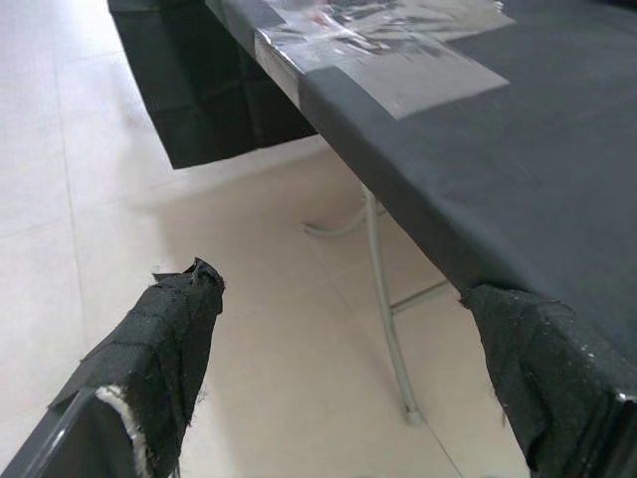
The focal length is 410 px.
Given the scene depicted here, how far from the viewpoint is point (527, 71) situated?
0.228m

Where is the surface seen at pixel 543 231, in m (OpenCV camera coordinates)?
(0.072, -0.004, 0.130)

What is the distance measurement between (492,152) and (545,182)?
1.12 inches

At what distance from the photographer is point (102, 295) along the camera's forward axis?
0.953 meters

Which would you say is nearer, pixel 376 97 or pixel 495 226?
pixel 495 226

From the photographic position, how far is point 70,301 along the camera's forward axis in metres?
0.947

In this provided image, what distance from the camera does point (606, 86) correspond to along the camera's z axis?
203 millimetres

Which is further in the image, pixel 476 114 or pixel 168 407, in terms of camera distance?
pixel 476 114

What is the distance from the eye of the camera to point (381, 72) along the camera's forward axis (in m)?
0.242

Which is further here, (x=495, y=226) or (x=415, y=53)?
(x=415, y=53)

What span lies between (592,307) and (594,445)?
5.9 centimetres

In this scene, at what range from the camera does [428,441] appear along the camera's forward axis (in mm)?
757

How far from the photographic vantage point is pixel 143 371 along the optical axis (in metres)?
0.063

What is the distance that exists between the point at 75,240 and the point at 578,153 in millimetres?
1193

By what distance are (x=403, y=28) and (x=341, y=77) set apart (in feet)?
0.252

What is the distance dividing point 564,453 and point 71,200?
1376 mm

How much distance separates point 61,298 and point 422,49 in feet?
3.300

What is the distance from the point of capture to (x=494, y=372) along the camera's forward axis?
0.290ft

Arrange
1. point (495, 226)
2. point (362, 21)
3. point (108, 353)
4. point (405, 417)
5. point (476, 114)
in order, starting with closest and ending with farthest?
point (108, 353)
point (495, 226)
point (476, 114)
point (362, 21)
point (405, 417)

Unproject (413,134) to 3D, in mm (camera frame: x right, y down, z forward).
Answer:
(44, -53, 196)

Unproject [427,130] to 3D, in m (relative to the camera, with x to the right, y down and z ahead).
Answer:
(0.051, -0.056, 0.197)

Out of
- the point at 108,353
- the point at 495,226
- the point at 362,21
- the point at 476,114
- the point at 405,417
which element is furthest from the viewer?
the point at 405,417

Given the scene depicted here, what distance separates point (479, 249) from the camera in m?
0.130
